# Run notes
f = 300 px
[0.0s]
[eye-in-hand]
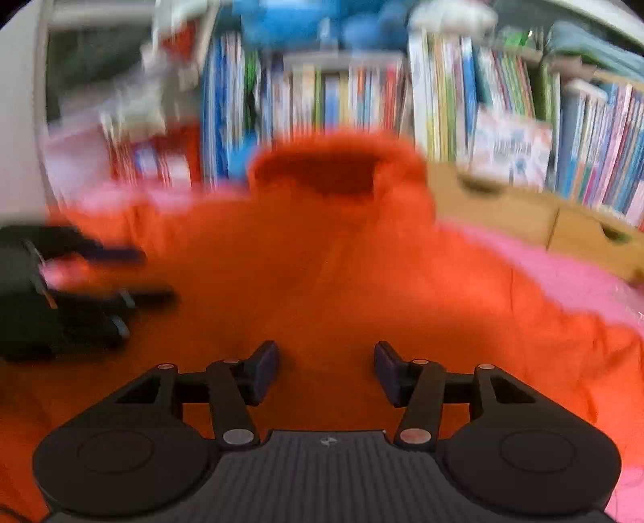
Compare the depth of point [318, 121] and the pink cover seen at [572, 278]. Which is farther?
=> Point [318, 121] is further away.
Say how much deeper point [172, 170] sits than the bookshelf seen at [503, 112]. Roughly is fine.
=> Point [172, 170] sits 0.23 m further back.
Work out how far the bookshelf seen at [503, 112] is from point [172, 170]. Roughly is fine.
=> Best guess: 0.61 m.
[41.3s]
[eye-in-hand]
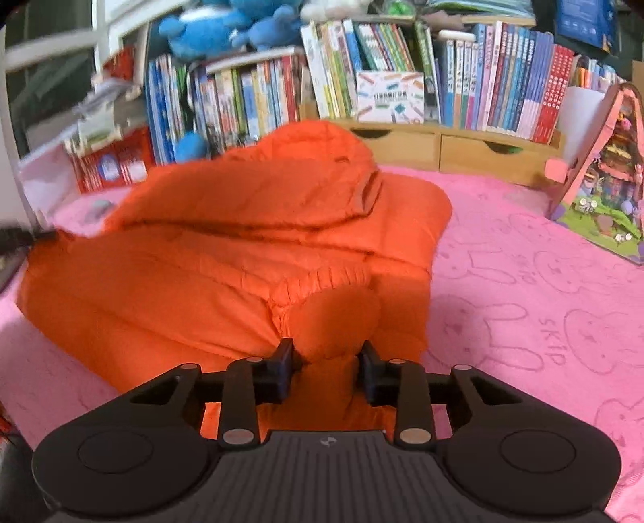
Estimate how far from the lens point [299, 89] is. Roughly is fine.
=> 0.48 m from the camera.
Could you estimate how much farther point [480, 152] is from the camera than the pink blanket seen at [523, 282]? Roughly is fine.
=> by 0.19 m
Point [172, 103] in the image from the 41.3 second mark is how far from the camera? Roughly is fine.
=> 0.51 m or so.
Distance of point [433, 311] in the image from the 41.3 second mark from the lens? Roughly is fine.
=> The camera is 0.24 m from point [433, 311] in the image from the 41.3 second mark.
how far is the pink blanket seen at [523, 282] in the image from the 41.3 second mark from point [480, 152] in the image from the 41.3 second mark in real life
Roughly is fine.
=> It's about 0.30 m.
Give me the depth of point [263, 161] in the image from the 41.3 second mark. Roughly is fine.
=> The depth is 0.36 m.
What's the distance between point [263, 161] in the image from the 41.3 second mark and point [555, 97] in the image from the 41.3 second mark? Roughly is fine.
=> About 0.53 m apart.
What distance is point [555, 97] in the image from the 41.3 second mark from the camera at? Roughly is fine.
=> The camera is 0.36 m from point [555, 97] in the image from the 41.3 second mark.
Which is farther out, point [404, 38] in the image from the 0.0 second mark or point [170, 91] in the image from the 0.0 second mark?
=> Point [170, 91] in the image from the 0.0 second mark is further.
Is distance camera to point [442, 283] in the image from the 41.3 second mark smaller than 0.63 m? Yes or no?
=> yes
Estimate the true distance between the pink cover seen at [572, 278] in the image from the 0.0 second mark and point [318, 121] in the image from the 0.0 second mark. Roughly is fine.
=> approx 0.47 m
